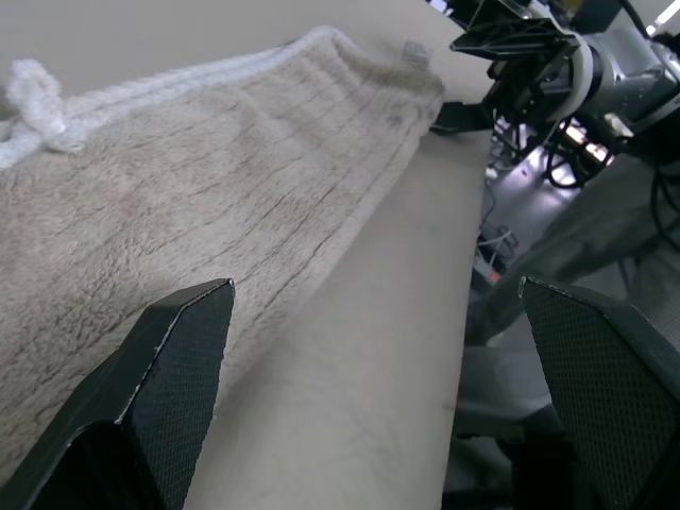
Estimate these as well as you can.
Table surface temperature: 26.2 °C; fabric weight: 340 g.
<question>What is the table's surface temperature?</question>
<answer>The table's surface temperature is 26.2 °C.</answer>
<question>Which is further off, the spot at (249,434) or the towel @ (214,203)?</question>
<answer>The towel @ (214,203).</answer>
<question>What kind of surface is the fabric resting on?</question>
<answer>It is resting on a plain, light-coloured tabletop.</answer>
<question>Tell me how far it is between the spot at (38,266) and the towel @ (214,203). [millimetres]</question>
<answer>Approx. 60 mm.</answer>
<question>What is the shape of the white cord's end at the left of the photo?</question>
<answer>A bunched knot</answer>
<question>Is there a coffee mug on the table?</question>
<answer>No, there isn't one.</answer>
